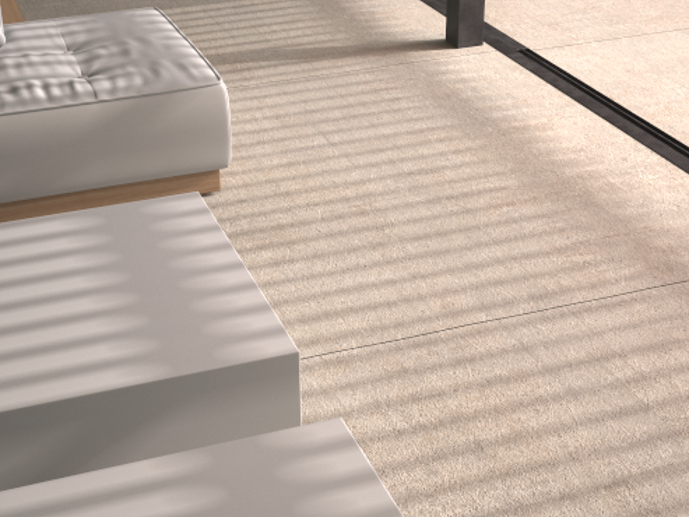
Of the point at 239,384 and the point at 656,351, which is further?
the point at 656,351

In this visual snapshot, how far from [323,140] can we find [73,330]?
5.94 feet

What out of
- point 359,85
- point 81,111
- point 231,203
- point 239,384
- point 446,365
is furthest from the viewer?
point 359,85

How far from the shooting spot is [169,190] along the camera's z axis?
3946mm

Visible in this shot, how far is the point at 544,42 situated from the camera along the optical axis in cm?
542

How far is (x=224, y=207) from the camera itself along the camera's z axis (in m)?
3.93

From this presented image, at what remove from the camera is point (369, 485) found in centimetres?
230

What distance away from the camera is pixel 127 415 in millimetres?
2623

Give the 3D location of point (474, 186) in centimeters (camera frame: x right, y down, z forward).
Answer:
(42, -24, 405)

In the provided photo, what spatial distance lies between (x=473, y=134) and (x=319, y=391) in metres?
1.71

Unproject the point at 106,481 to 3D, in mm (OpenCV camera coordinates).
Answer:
(-446, 418, 2309)

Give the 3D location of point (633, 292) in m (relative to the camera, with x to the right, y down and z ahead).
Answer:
(0.79, 0.09, 3.43)

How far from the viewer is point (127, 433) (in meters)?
2.64

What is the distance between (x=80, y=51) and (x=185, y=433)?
1.88 m

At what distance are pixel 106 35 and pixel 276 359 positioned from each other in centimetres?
197

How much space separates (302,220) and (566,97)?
4.72ft

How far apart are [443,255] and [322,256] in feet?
1.17

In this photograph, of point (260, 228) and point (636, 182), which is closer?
point (260, 228)

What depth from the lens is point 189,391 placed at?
8.70 feet

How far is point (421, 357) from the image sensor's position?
314 cm

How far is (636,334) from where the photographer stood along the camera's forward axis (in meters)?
3.23

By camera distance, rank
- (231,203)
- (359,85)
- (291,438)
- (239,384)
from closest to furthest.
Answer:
(291,438)
(239,384)
(231,203)
(359,85)

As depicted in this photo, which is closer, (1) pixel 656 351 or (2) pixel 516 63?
(1) pixel 656 351
